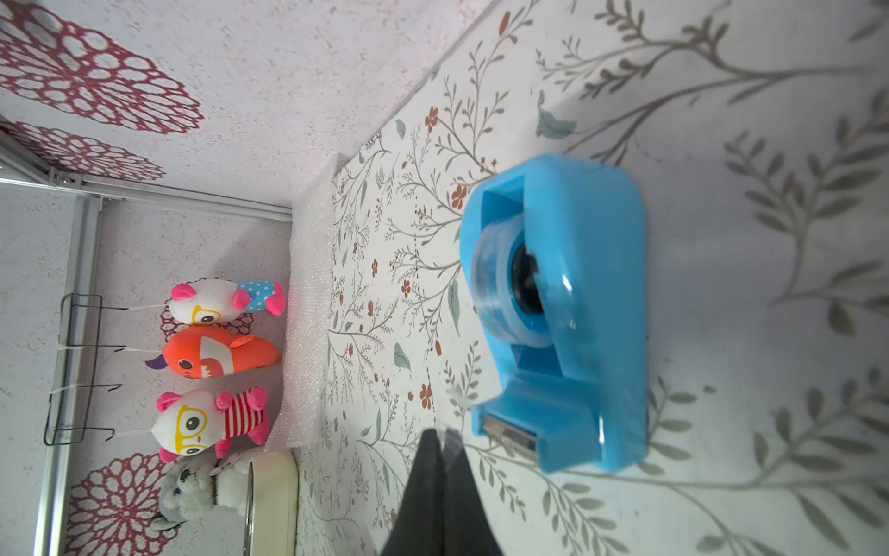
Q1. Bucketing x into two bins where bin 0 is the left half, which does the blue tape dispenser fall in, column 1 or column 0?
A1. Column 1

Q2. Does the left side of the frame lie nearer to the blue tape dispenser than the right side does?
A2. No

